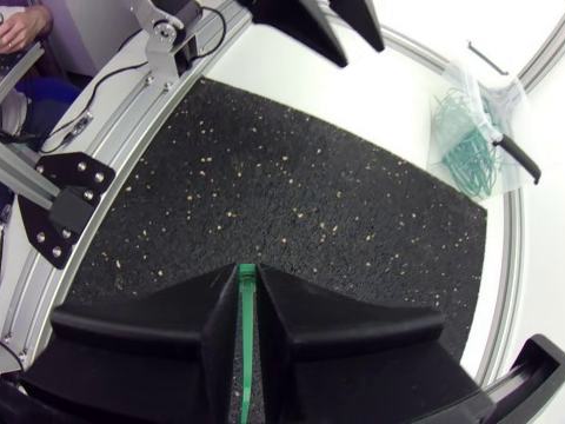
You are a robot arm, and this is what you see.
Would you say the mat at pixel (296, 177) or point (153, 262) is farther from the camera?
The mat at pixel (296, 177)
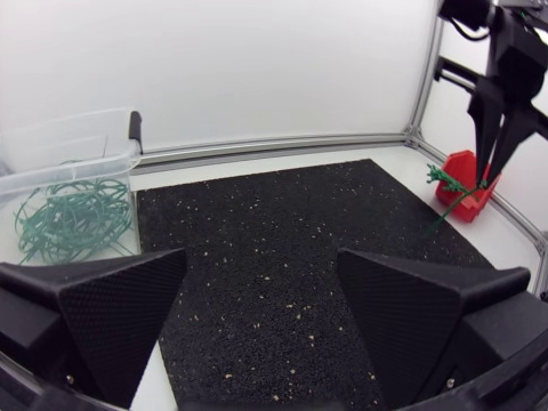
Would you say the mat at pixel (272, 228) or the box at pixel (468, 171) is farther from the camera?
The box
